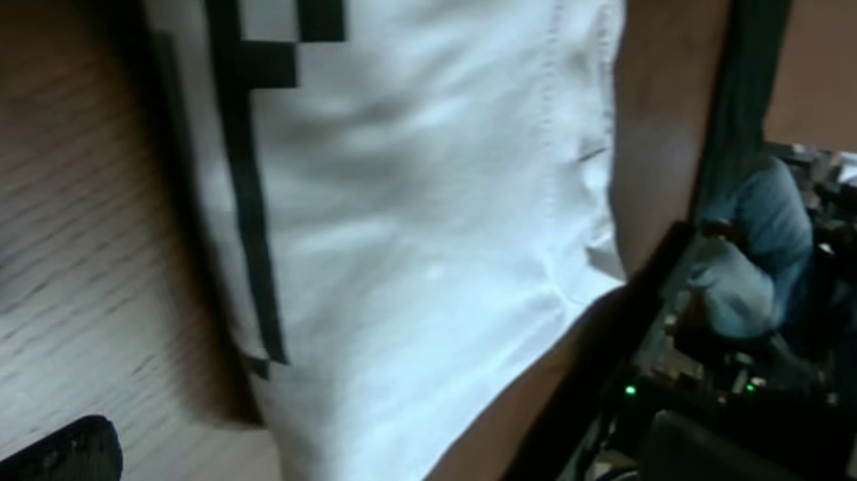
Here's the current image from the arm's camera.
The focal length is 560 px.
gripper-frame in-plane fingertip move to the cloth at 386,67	right: 0.1 in, up: 2.2 in
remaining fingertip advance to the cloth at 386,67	1.7 in
